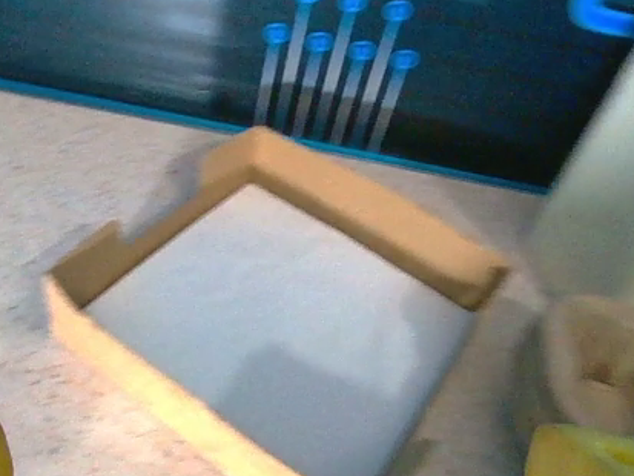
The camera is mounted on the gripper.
<question>Measured from the camera, is the surface at (462, 254) farther than the surface at (413, 25)? (yes/no)</question>
<answer>No</answer>
<question>So how much further back is the surface at (376, 77) than the surface at (593, 453), then? Tell me briefly.</question>
<answer>The surface at (376, 77) is farther from the camera than the surface at (593, 453) by 445 mm.</answer>
<question>Judging from the image, how far is the surface at (593, 453) from the surface at (413, 25)? Tell me briefly.</question>
<answer>distance from the surface at (593, 453) to the surface at (413, 25) is roughly 462 mm</answer>
<question>the surface at (258, 74) further than 270 mm from cam
(yes/no)</question>
<answer>Yes</answer>
<question>What distance separates the surface at (622, 72) from the camera? Tell me briefly.</question>
<answer>Measured from the camera, the surface at (622, 72) is 520 mm away.</answer>
